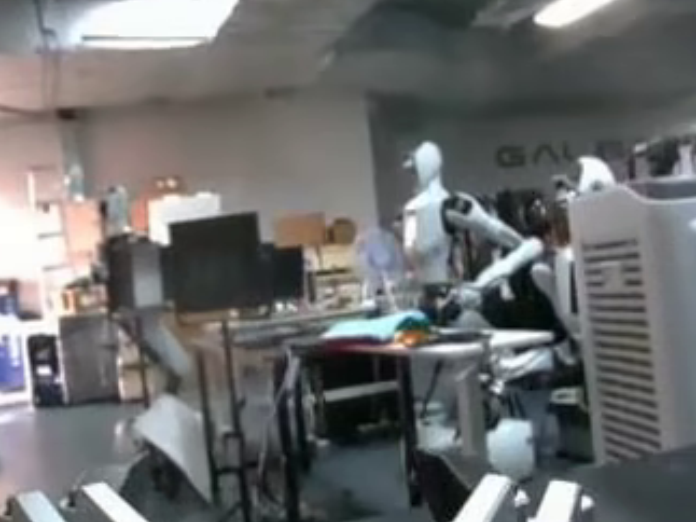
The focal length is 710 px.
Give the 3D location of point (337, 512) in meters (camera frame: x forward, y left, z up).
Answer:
(2.923, 0.051, -1.048)

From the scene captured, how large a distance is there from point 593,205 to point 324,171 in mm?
6076

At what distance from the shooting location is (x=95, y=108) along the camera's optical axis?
6.948 m

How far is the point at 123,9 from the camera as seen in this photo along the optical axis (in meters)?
5.929

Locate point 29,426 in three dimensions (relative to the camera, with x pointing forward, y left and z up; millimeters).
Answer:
(5289, 2534, -1304)

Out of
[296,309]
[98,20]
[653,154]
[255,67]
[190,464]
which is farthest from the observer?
[255,67]

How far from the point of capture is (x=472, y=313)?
2930 mm

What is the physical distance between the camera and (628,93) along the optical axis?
26.032 ft

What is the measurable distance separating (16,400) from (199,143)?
310.8 centimetres

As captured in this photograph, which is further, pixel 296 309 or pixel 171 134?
pixel 171 134

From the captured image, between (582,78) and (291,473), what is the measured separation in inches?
261.24

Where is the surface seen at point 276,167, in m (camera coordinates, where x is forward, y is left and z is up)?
(7.461, 0.769, 0.977)

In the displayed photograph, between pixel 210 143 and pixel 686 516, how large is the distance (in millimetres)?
6992

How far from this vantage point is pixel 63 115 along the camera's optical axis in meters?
6.899

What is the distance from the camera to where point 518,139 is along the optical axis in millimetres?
7719

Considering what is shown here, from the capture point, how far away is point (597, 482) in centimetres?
75.0

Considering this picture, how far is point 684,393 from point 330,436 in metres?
2.924

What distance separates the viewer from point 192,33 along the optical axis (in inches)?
238.64

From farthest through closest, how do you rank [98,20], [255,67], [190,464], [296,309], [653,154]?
1. [255,67]
2. [98,20]
3. [296,309]
4. [190,464]
5. [653,154]

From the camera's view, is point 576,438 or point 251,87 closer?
point 576,438

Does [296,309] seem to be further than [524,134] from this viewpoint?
No

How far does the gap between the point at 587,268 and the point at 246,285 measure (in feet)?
3.573

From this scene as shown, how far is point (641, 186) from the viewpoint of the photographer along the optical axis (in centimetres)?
146.8
